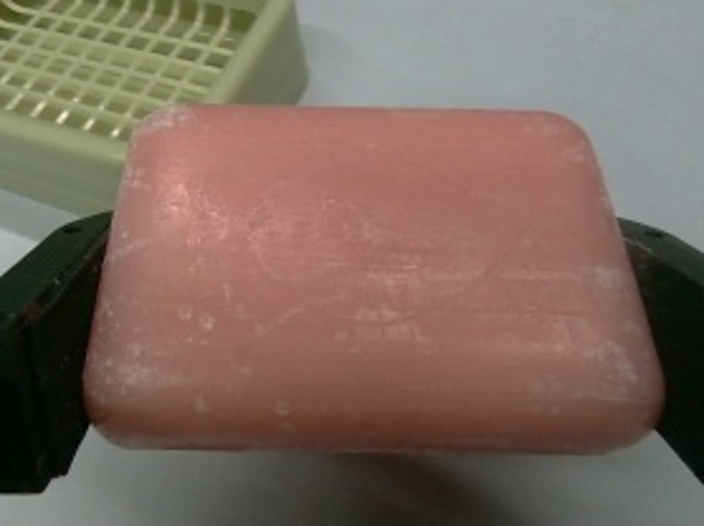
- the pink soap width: 5cm.
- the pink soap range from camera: 7cm.
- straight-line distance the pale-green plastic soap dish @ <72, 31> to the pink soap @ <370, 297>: 17cm.
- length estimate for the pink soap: 7cm.
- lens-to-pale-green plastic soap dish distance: 19cm.
